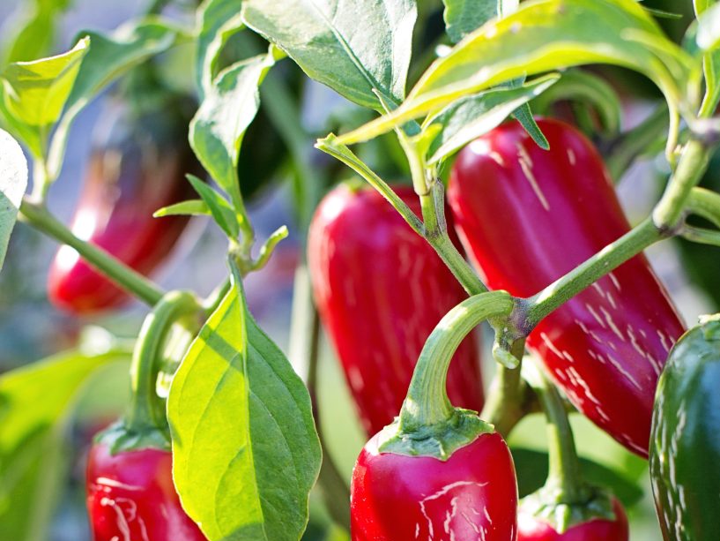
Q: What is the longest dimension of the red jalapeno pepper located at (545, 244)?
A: 2.4 inches.
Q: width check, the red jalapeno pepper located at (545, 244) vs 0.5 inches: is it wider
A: Yes.
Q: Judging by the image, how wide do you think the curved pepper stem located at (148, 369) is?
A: 0.2 inches.
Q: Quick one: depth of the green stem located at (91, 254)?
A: 13.6 inches.
